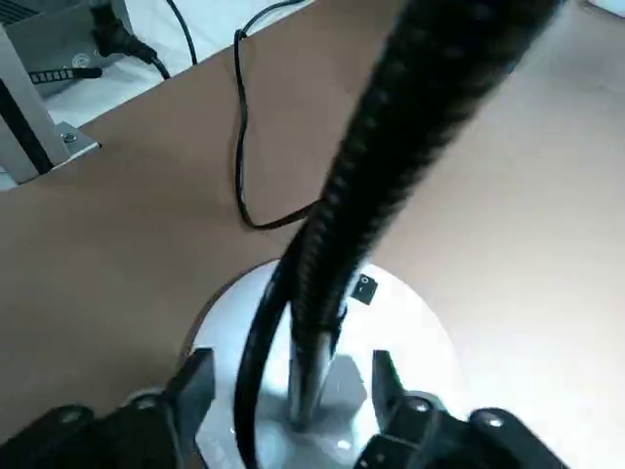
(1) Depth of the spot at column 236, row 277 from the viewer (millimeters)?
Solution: ~237 mm
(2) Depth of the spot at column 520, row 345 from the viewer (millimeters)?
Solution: ~224 mm
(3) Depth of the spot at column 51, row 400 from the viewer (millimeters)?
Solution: ~183 mm
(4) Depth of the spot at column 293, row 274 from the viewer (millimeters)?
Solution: ~82 mm
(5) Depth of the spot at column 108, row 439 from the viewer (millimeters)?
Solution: ~96 mm
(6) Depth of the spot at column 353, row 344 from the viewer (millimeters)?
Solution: ~205 mm
